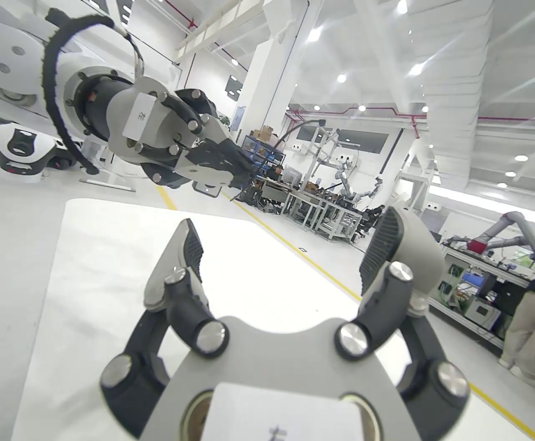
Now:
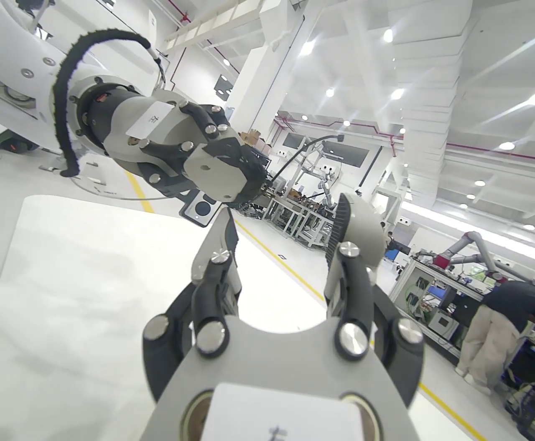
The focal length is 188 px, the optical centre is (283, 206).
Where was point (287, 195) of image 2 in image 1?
[304, 188]
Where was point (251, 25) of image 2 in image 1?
[256, 20]
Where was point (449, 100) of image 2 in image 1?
[478, 68]
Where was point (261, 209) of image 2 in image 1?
[279, 205]
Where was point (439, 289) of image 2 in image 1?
[476, 277]
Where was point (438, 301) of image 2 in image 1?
[475, 289]
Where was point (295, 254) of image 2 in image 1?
[316, 246]
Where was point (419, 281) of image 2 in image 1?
[451, 269]
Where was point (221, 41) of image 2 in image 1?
[228, 41]
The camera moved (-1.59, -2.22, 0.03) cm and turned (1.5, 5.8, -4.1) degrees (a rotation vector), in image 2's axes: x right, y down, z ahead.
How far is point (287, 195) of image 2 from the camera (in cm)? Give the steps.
Match in image 1: (304, 188)
Lens distortion: small
Without the rotation = (304, 188) rotated by (-1.5, -5.8, 4.1) degrees = (286, 194)
Shift in x = 286 - 287 = -1 px, too small to triangulate
Estimated depth ≈ 440.4 cm
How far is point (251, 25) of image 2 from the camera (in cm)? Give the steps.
Match in image 1: (256, 20)
Lens distortion: small
Without the rotation = (256, 20) rotated by (-1.5, -5.8, 4.1) degrees = (250, 25)
Shift in x = 250 - 251 = -1 px, too small to triangulate
Estimated depth ≈ 471.2 cm
